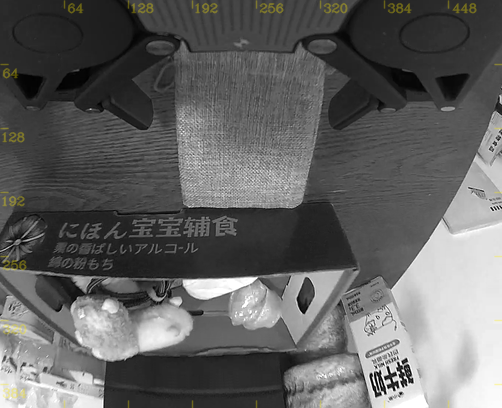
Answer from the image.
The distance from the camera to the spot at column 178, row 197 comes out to 22.1 cm.
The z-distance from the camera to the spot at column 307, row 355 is 35.8 cm.
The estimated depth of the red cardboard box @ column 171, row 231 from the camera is 20.8 cm.
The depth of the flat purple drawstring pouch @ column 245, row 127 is 17.7 cm.
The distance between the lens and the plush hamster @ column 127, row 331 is 22.8 cm.
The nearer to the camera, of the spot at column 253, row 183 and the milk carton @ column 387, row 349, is the spot at column 253, row 183.
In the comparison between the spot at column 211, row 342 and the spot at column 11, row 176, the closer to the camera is the spot at column 11, row 176.
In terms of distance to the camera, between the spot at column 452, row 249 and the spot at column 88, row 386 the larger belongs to the spot at column 452, row 249.
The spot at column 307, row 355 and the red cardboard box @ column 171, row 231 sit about 29.0 cm from each other.
